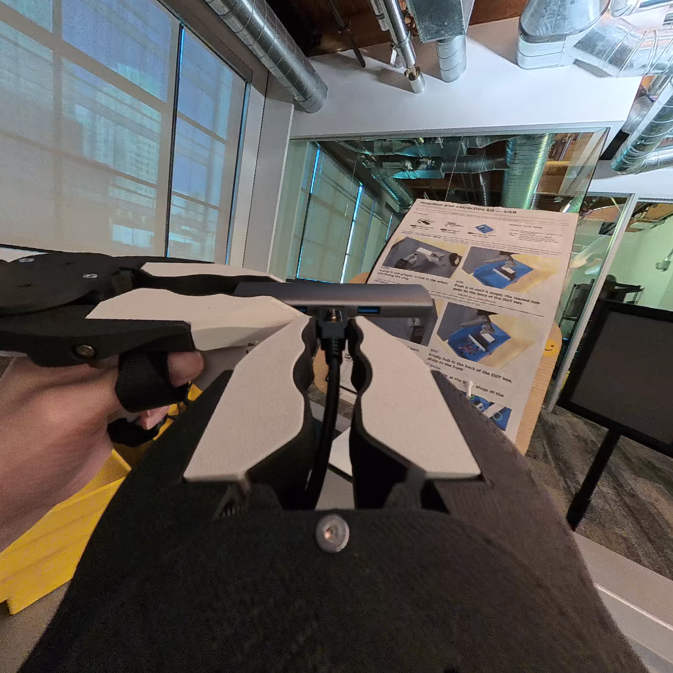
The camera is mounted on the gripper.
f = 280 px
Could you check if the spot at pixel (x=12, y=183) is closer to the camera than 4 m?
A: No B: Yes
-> B: Yes
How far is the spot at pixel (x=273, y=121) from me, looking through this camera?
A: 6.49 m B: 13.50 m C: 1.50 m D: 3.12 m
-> D: 3.12 m
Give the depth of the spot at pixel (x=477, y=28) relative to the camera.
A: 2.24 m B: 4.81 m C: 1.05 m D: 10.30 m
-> A: 2.24 m
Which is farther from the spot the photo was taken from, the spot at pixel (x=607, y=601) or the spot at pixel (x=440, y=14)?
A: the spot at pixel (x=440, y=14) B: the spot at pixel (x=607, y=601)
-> A: the spot at pixel (x=440, y=14)
